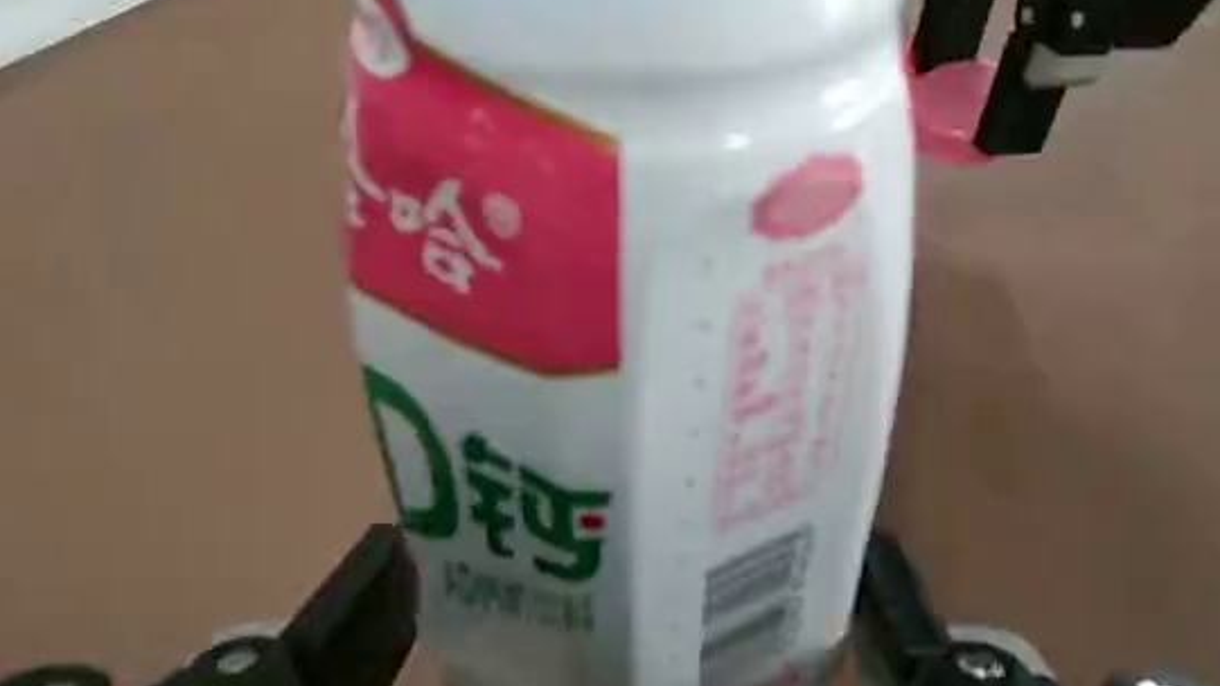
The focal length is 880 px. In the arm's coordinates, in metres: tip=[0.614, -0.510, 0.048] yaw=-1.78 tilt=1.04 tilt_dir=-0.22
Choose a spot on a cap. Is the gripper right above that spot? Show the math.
Cap: pixel (952, 111)
Going straight down, the gripper lands at: (645, 684)
Error right in the image ≈ 0.094 m
Error up in the image ≈ 0.164 m
Image right, in the arm's axes = (cos(yaw), sin(yaw)) = (cos(-1.78), sin(-1.78)) = (-0.208, -0.978)
Image up, in the arm's axes = (-sin(yaw), cos(yaw)) = (0.978, -0.208)
Move = error right × image right + error up × image up = 0.094 × (-0.208, -0.978) + 0.164 × (0.978, -0.208) = (0.141, -0.126) m
Goal = tip + move = (0.614, -0.510) + (0.141, -0.126) = (0.755, -0.636) m
Length of the move = √(0.141² + (-0.126)²) = 0.189 m
Lined up (within 0.02 m)? 0.189 ≥ 0.02, so no
